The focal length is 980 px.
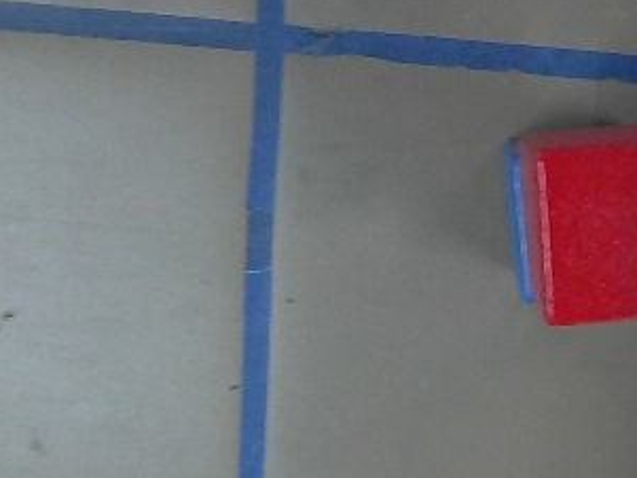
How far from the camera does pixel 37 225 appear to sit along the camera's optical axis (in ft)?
1.239

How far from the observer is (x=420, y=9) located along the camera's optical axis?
0.348m

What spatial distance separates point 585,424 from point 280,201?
0.472 feet

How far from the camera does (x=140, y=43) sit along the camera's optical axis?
1.184ft

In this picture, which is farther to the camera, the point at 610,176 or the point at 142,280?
the point at 142,280

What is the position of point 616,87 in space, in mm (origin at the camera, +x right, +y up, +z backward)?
(106, 54, -344)

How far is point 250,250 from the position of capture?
0.370 meters

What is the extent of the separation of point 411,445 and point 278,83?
14.5cm

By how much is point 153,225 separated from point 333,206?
67 mm

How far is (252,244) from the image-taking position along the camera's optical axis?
0.370 meters

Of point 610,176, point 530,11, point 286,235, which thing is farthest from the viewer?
point 286,235

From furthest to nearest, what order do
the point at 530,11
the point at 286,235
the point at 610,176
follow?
the point at 286,235, the point at 530,11, the point at 610,176

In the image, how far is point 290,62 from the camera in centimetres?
35.6

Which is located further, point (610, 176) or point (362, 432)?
point (362, 432)

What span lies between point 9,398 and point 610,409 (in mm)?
231

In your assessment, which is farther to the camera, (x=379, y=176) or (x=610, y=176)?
(x=379, y=176)

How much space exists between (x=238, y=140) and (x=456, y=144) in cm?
7.8

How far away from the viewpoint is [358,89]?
1.165 ft

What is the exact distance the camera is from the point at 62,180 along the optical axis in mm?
373

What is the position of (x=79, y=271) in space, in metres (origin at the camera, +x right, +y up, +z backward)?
(-0.088, -0.013, -0.379)

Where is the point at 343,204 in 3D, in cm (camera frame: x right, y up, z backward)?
(0.9, 1.3, -36.3)

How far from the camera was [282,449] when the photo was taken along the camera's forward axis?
0.384 meters

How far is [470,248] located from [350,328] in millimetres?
55
